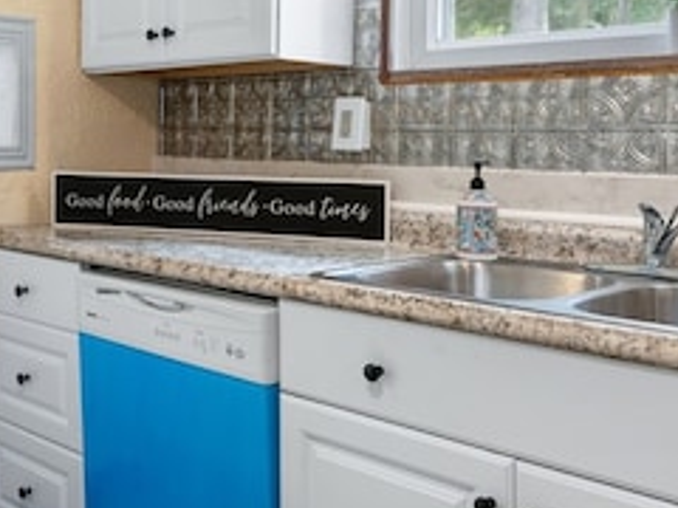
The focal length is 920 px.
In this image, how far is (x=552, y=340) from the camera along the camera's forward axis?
4.43 feet

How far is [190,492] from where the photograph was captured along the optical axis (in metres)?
1.84

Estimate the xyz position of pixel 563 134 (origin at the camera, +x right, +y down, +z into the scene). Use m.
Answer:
(0.45, -0.26, 2.05)

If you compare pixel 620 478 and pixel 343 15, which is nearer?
pixel 620 478

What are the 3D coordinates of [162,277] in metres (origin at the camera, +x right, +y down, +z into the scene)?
(-0.36, 0.05, 1.85)

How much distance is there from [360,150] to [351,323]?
86 cm

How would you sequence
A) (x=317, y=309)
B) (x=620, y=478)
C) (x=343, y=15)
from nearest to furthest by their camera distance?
(x=620, y=478), (x=317, y=309), (x=343, y=15)

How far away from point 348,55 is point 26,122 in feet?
2.91

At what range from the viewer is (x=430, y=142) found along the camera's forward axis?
224cm

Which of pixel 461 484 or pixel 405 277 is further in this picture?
pixel 405 277

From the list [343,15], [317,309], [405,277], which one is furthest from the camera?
[343,15]

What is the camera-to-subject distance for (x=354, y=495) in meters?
1.61

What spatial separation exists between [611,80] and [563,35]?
16 cm

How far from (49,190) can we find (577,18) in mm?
1411

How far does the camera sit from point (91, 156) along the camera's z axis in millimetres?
2592

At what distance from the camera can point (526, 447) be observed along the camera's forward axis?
141 centimetres

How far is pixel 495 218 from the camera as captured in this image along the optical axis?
6.59 feet

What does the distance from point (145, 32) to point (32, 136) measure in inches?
17.1

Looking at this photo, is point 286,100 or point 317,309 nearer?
point 317,309

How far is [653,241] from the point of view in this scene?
1.80 metres

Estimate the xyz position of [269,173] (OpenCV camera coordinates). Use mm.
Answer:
(-196, -223, 2527)

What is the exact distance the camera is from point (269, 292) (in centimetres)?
167

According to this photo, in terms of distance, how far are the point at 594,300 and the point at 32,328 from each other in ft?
4.09
